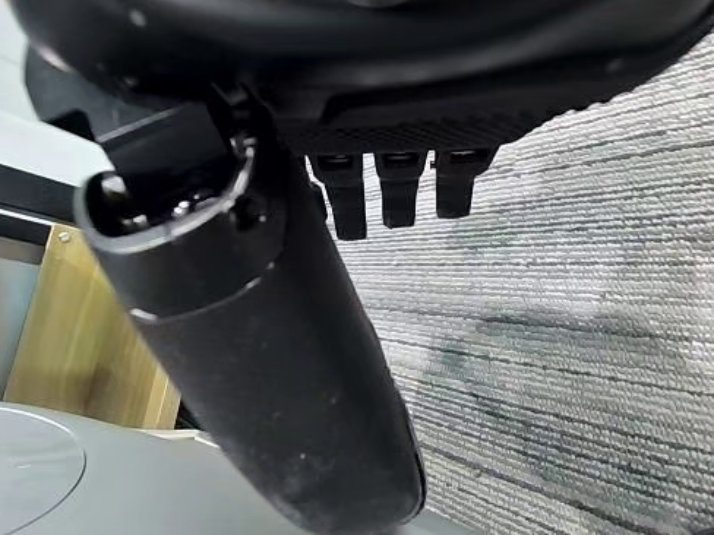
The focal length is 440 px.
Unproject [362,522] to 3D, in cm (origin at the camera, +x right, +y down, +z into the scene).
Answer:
(0.1, 5.1, 8.9)

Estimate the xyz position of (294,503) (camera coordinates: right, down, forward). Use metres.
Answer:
(-0.012, 0.044, 0.083)

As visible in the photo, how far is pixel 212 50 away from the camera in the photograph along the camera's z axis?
48 millimetres

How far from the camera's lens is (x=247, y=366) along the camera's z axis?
0.212 feet

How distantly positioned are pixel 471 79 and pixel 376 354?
0.047 metres

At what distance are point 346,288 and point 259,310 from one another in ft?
0.054

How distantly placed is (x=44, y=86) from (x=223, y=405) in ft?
0.170

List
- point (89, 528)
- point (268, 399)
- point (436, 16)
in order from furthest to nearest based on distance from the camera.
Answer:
point (89, 528) > point (268, 399) > point (436, 16)

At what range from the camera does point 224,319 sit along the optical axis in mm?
60

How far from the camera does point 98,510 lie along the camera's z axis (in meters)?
0.106

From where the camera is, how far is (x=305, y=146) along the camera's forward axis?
0.070 meters

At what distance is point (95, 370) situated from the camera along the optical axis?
51.8 centimetres

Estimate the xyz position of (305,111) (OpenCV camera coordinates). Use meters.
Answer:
(-0.007, -0.021, 0.059)

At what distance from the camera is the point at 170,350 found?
0.206 feet

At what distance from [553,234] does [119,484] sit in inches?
9.51

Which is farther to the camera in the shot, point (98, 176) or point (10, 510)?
point (10, 510)

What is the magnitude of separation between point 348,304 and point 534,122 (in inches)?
1.59

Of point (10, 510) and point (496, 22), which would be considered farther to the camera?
point (10, 510)

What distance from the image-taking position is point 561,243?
25.7cm

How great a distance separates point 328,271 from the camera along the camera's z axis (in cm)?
6.9

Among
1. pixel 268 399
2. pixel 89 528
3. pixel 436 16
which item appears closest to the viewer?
pixel 436 16
